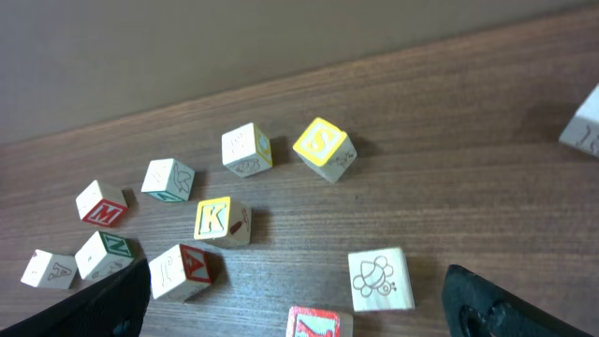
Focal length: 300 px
### In a mirrored, selfie-style preview of this shot, which way from the pale wooden cube at (51, 271) is the plain-faced cube at (169, 176): right or left?
Left.

### A lid slides in horizontally and hides the pale wooden cube at (51, 271) only after hiding the plain-faced cube at (169, 176). From which side of the image does it enter: left or right?
Right.

